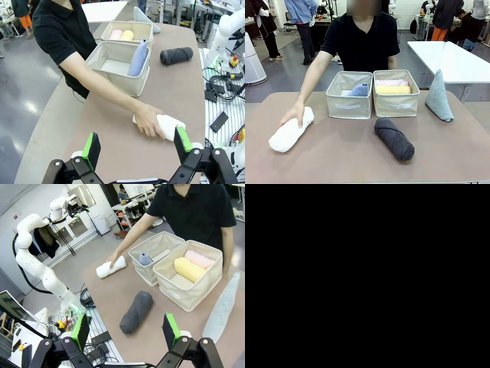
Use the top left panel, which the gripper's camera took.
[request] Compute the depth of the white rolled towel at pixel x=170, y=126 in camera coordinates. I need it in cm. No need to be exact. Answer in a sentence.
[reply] In this image, the depth of the white rolled towel at pixel x=170, y=126 is roughly 50 cm.
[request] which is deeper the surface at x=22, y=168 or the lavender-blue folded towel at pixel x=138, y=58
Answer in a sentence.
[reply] Comparing the surface at x=22, y=168 with the lavender-blue folded towel at pixel x=138, y=58, the object at greater depth is the surface at x=22, y=168.
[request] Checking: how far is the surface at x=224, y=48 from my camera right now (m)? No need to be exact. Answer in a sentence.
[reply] The range from the camera to the surface at x=224, y=48 is 0.79 m.
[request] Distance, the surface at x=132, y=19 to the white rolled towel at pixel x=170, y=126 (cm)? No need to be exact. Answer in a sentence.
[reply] Taking depth into account, the surface at x=132, y=19 and the white rolled towel at pixel x=170, y=126 are 315 cm apart.
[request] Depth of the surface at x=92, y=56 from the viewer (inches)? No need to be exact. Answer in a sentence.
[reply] The estimated depth of the surface at x=92, y=56 from the camera is 27 in.
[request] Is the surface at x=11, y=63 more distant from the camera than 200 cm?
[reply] yep
